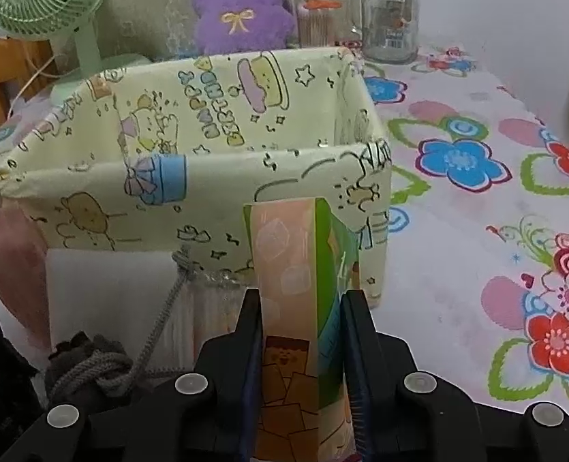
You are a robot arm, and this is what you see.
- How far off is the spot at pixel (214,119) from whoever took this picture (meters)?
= 0.300
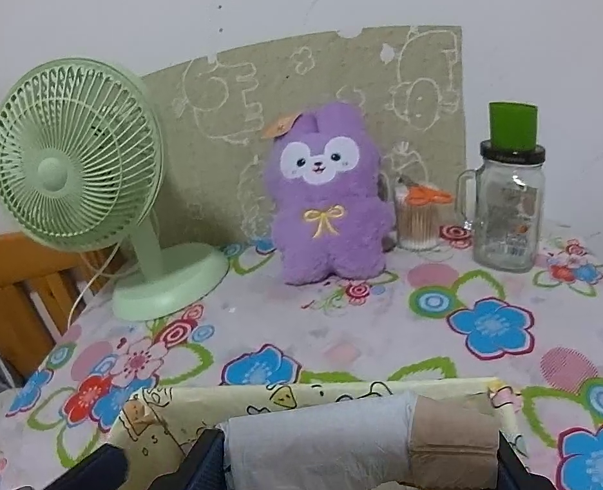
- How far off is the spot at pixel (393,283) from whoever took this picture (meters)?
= 0.421
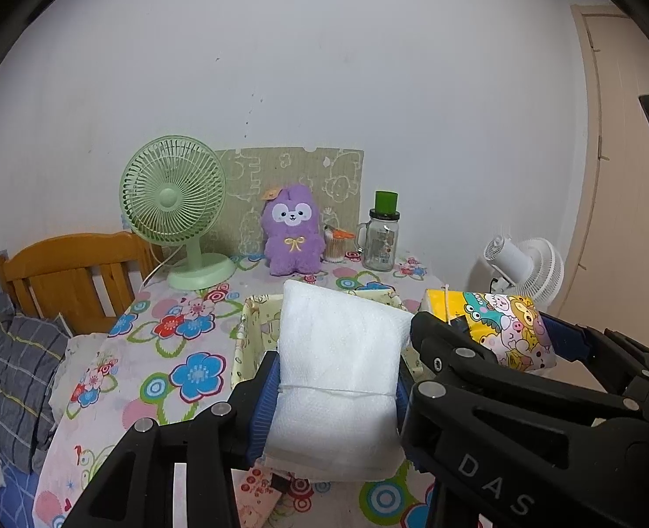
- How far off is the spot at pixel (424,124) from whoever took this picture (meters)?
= 0.648
